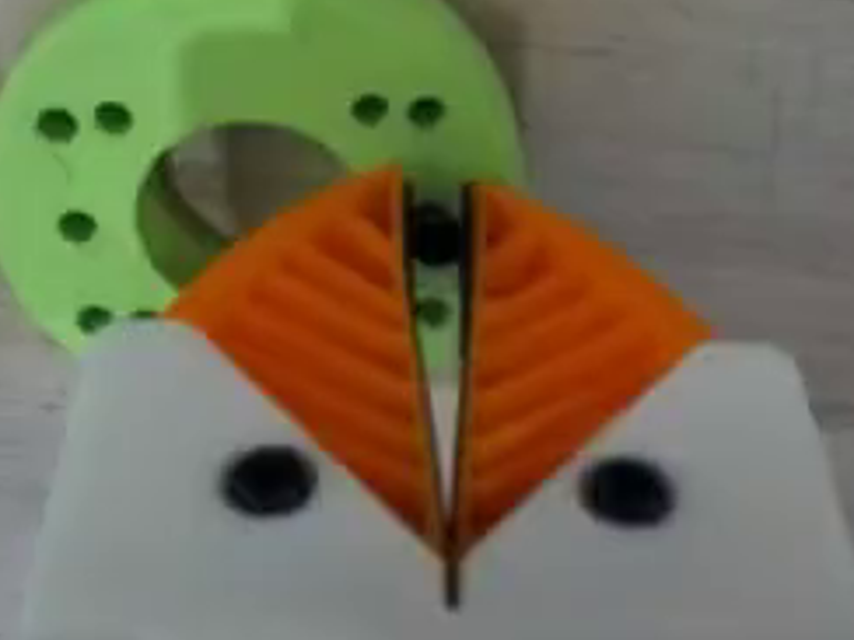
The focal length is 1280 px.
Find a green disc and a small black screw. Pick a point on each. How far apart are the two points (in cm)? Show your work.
Green disc: pixel (243, 22), depth ≈ 18.9 cm
Small black screw: pixel (267, 473), depth ≈ 14.5 cm
Gap in the image plane ≈ 5.6 cm
Depth gap = 18.9 - 14.5 = 4.4 cm
Total distance = √(gap in the image plane² + depth gap²) = √(5.6² + 4.4²) = 7.1 cm
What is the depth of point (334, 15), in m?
0.189
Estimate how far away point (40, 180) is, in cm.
20.3
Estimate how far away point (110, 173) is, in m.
0.202
